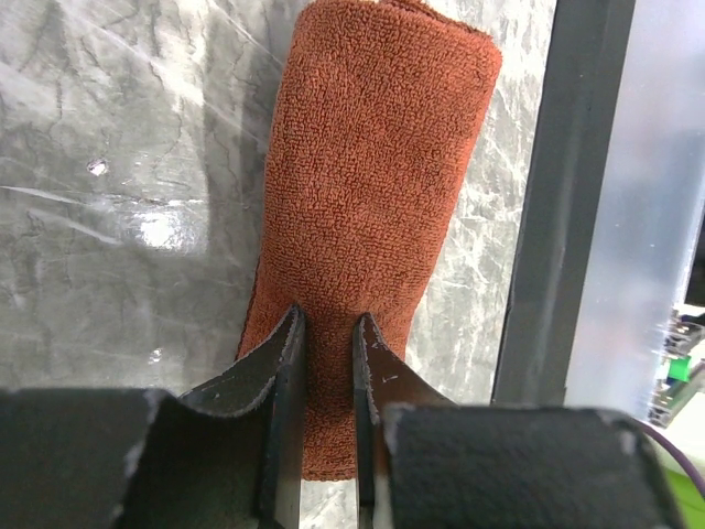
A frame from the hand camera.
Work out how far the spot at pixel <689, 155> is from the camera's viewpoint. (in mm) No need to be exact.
546
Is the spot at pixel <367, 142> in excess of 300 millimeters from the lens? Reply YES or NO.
NO
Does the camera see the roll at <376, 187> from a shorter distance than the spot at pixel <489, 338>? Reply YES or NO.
YES
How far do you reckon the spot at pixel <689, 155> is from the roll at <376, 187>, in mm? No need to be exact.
608
